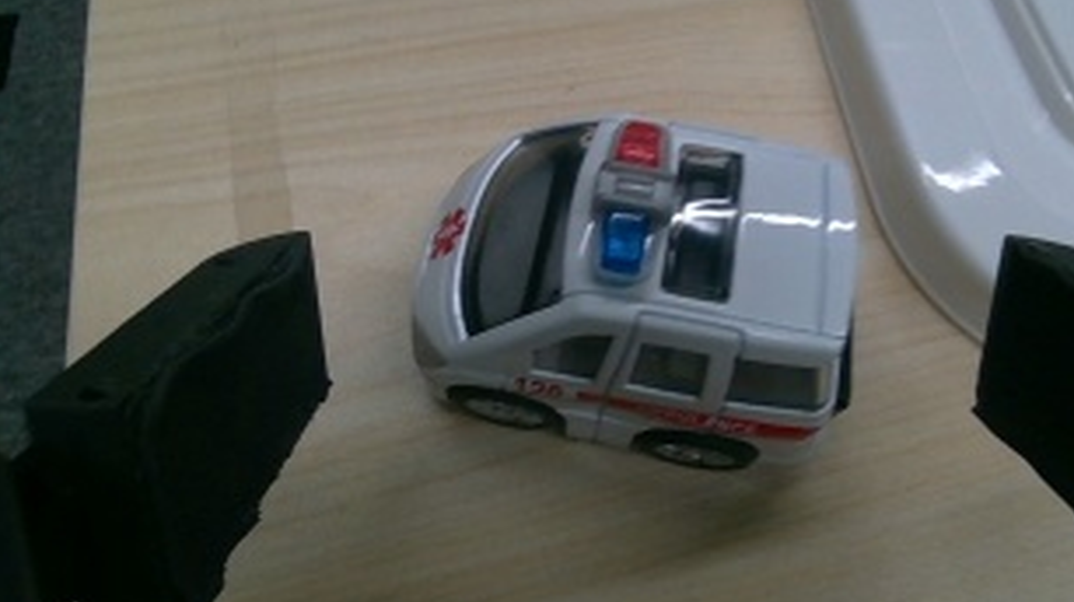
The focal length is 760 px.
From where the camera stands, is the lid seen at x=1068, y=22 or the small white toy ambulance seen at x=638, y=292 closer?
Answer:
The small white toy ambulance
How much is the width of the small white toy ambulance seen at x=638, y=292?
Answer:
Approximately 0.056 meters
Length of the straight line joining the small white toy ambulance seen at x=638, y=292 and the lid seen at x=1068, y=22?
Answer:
Approximately 0.119 meters
